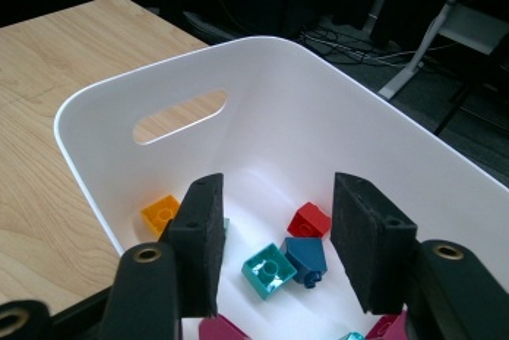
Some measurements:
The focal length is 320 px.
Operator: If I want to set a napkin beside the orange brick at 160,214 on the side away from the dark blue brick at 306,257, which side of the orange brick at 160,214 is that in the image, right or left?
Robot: left
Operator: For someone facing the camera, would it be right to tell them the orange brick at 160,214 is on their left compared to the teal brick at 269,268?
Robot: no
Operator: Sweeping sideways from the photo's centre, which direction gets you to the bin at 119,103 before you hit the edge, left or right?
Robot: left
